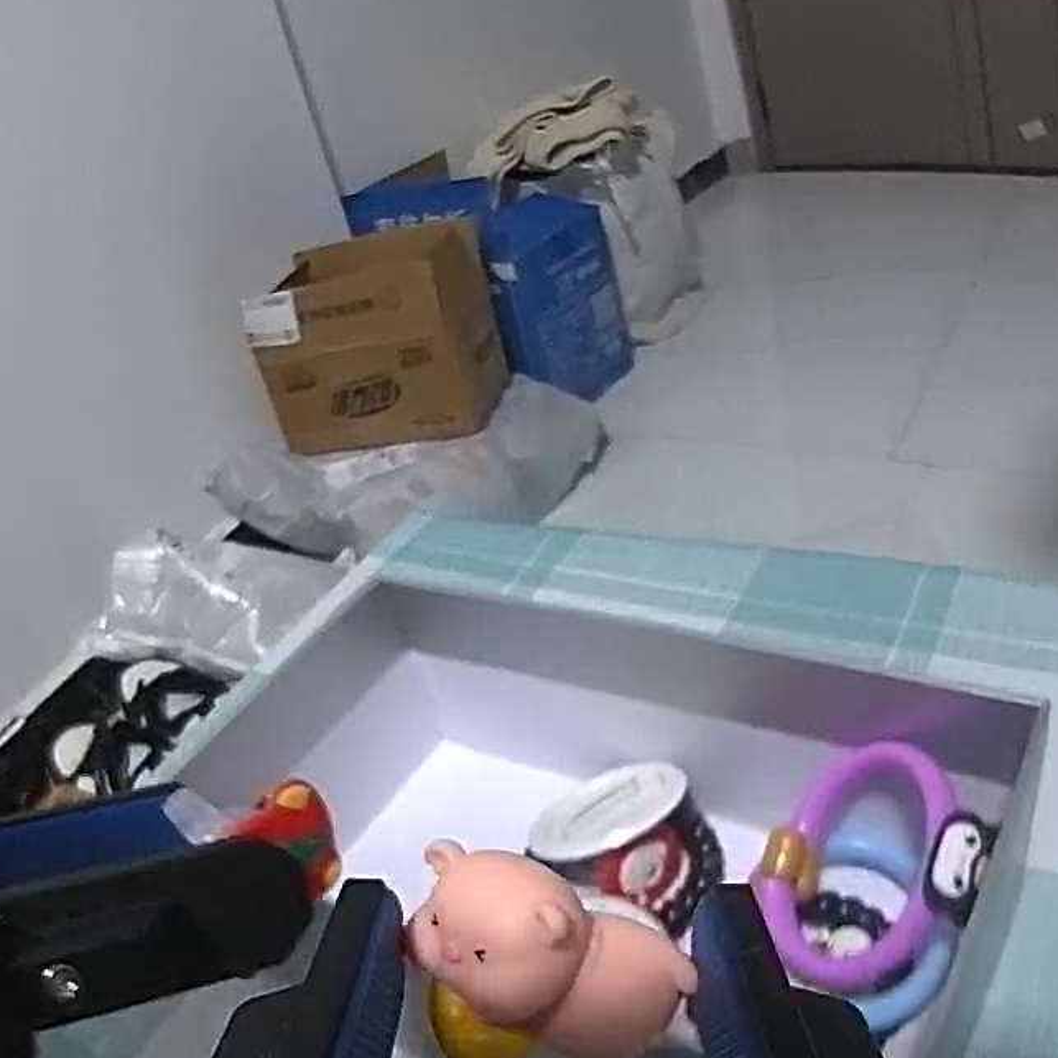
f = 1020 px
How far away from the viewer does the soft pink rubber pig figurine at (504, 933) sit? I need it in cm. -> I'd say 11.1 centimetres.
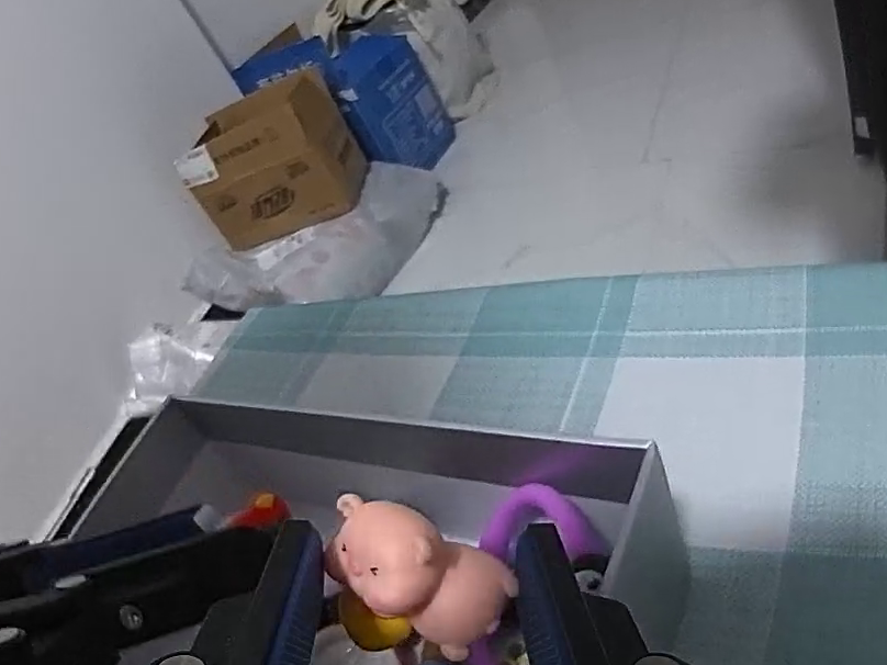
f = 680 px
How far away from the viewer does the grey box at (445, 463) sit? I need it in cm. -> I'd say 18.3 centimetres.
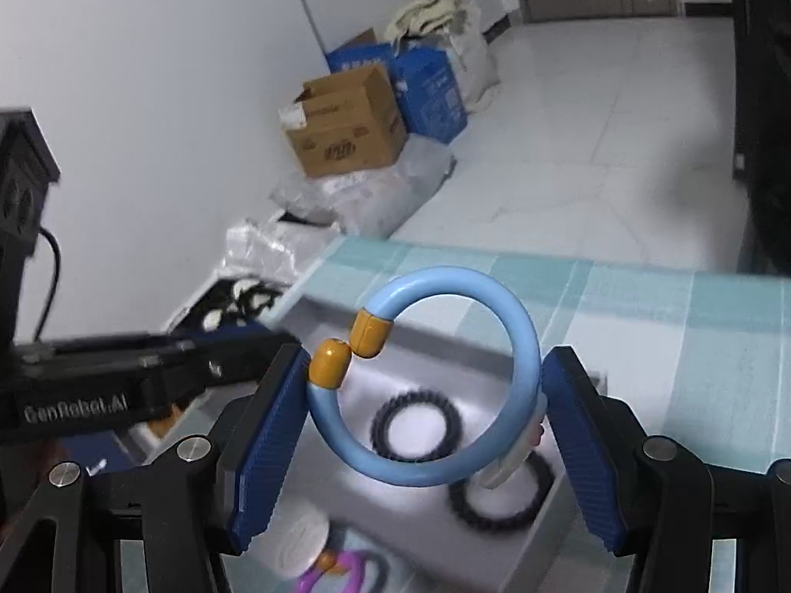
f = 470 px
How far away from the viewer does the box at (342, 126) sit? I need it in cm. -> I'd say 113.2 centimetres.
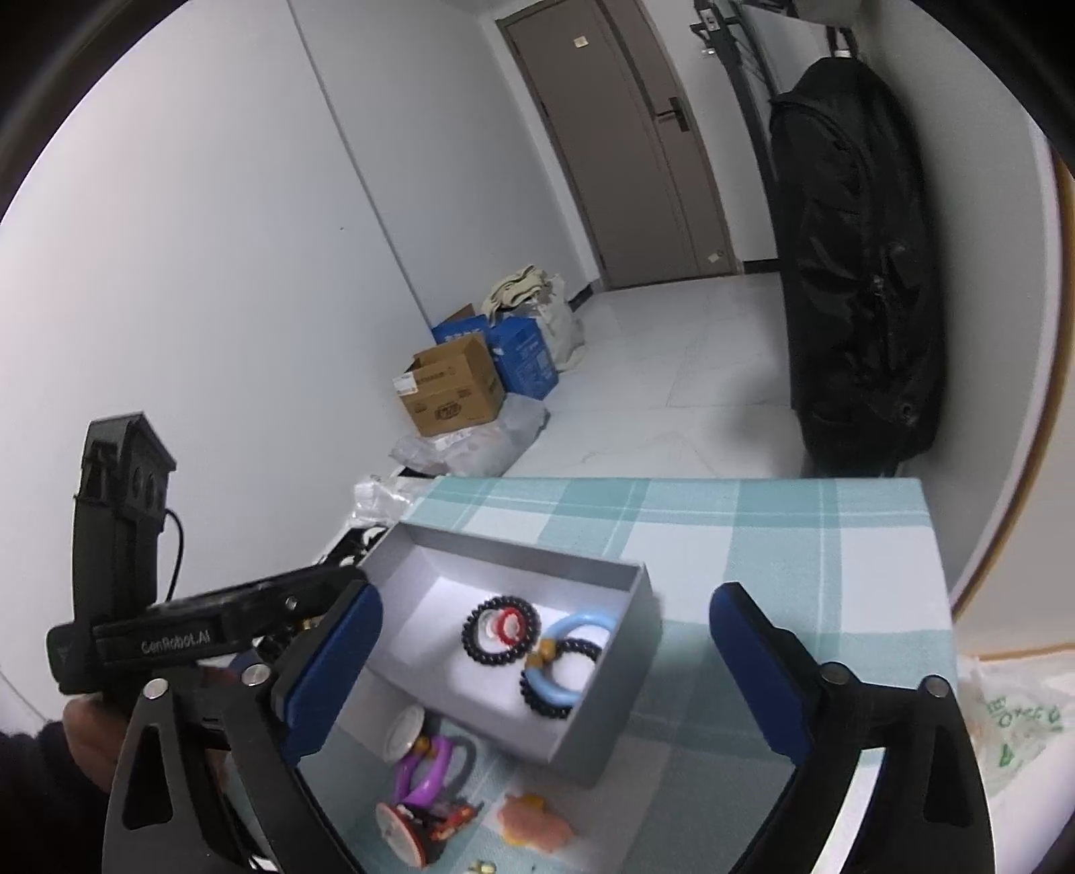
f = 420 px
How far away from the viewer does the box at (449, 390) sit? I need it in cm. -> I'd say 114.2 centimetres.
